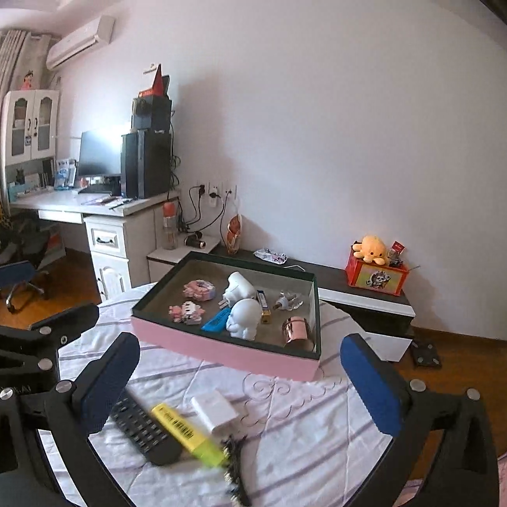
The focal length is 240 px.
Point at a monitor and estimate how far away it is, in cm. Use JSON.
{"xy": [101, 145], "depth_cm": 128.7}
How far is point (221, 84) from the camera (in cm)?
110.6
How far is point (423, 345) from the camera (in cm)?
125.6
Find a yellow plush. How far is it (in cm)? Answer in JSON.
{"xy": [371, 250], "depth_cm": 108.6}
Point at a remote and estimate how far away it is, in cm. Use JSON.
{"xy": [155, 442], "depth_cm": 19.4}
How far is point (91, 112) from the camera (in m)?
1.373
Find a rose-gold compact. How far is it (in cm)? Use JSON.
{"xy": [296, 326], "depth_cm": 34.6}
